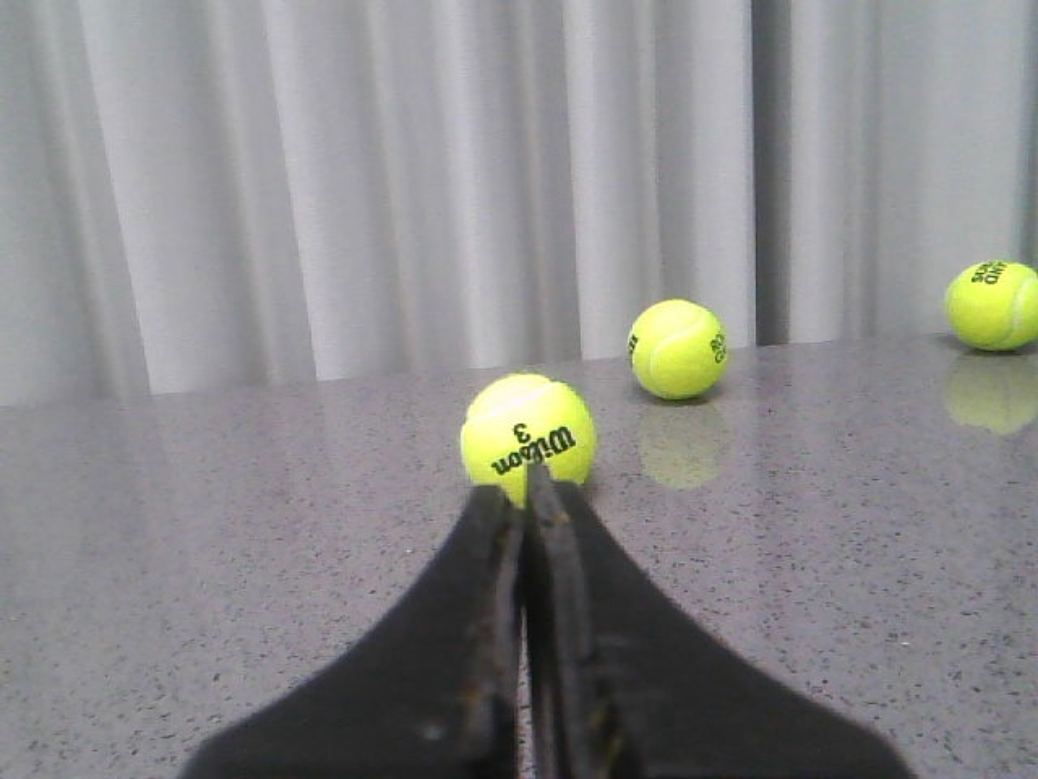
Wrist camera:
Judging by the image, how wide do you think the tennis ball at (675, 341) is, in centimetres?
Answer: Around 6.2 centimetres.
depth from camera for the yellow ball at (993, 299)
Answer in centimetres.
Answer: Around 55.8 centimetres.
